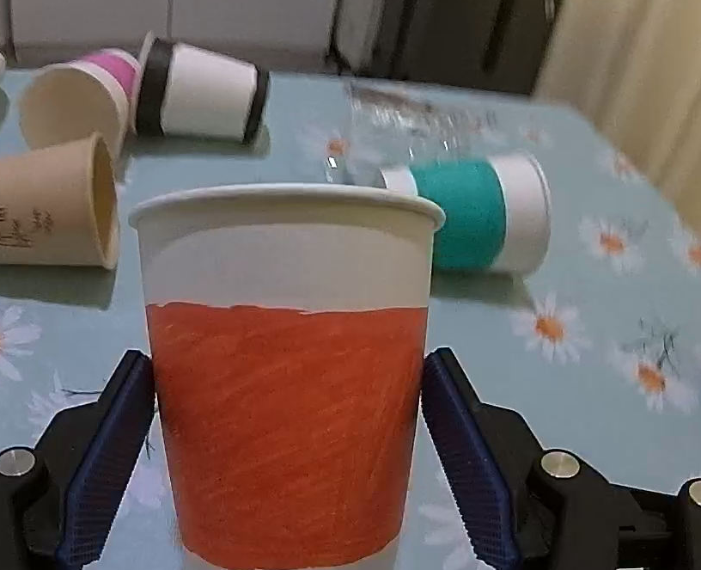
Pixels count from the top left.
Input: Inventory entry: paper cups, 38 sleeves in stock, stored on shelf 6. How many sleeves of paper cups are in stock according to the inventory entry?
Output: The entry lists 38 sleeves of paper cups in stock.
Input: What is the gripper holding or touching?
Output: The gripper is holding a white paper cup with a wide orange-red band.
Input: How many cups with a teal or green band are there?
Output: There is one cup with a teal band.
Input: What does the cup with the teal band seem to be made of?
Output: Paper or thin card
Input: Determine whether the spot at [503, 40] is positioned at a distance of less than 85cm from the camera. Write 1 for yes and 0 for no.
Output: 0
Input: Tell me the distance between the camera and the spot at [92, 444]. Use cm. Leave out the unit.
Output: 8.1
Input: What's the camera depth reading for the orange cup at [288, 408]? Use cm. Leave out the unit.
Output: 9.5
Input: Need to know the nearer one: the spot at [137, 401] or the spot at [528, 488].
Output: spot at [528, 488]
